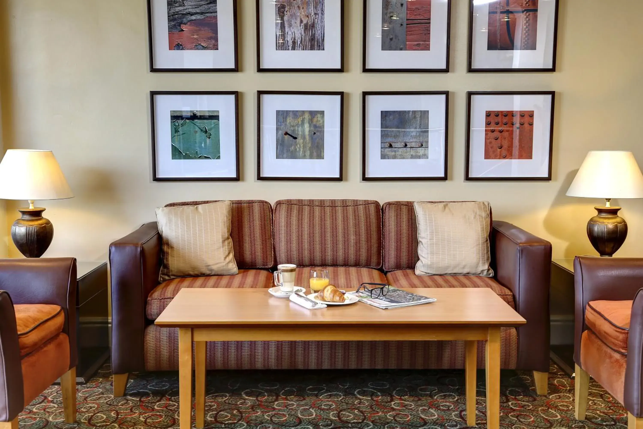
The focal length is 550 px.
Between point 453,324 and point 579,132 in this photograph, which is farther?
point 579,132

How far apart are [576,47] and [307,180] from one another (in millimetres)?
1945

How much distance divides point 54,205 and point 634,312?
3.32 meters

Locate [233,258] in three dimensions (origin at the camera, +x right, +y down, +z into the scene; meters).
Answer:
(-0.51, 0.25, 3.17)

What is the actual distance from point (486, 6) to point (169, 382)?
9.70ft

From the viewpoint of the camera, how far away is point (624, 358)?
211 cm

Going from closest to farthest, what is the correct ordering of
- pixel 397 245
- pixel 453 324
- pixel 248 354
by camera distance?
pixel 453 324 < pixel 248 354 < pixel 397 245

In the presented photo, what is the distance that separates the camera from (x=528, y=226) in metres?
3.67

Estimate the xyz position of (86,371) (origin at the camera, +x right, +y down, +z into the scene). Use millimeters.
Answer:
(-1236, 826, 2879)

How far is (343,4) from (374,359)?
2.19 metres

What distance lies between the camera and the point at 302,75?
3.56 meters

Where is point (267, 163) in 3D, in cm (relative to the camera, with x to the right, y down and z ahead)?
(-36, -34, 362)

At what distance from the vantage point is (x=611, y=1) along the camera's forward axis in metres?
3.52

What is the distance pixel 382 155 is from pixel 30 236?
2.17 meters

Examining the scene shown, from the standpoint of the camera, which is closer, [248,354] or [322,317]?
[322,317]

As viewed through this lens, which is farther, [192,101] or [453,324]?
[192,101]

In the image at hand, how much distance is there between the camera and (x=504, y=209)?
144 inches

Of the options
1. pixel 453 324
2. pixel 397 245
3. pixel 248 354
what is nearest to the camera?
pixel 453 324

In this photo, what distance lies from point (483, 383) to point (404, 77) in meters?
1.94

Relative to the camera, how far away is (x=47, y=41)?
3.48 metres

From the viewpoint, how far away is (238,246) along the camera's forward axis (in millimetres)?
3307

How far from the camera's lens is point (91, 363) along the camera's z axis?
297 centimetres

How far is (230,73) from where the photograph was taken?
3.55 meters
